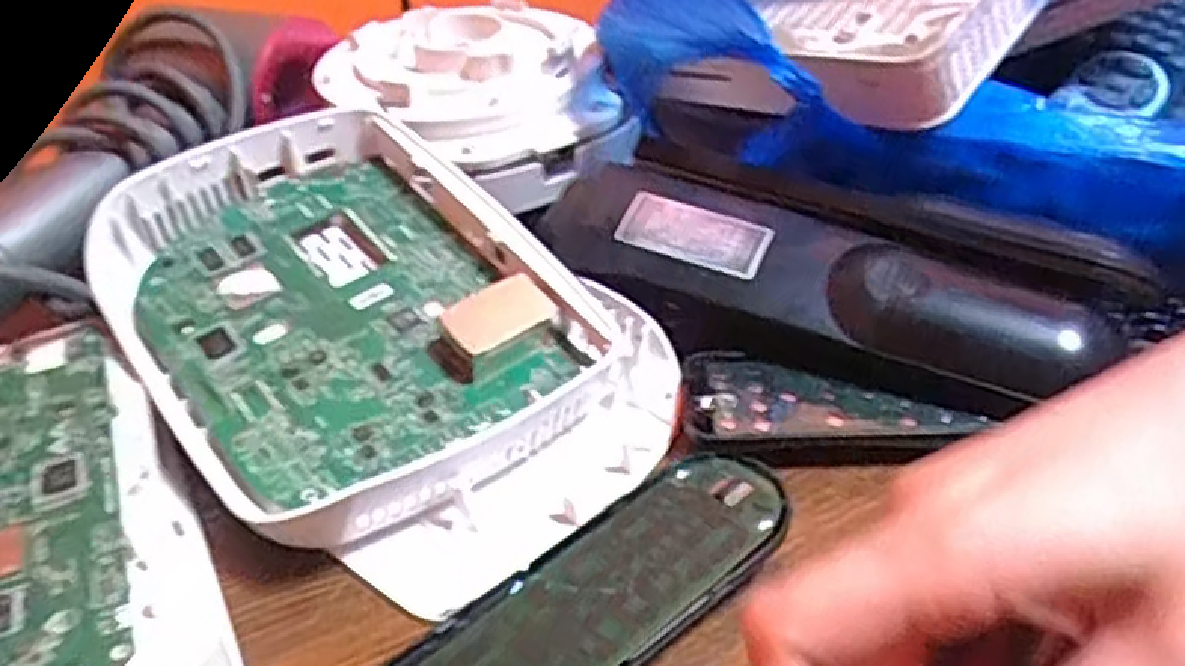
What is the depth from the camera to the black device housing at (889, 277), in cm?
36.2
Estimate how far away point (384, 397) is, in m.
0.331
